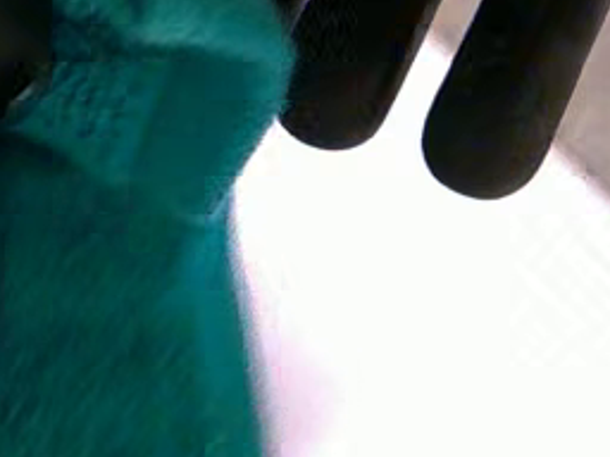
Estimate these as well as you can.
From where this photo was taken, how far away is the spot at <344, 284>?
Approximately 28.0 cm.
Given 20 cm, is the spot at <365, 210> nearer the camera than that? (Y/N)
N.
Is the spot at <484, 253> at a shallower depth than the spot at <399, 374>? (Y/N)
N.
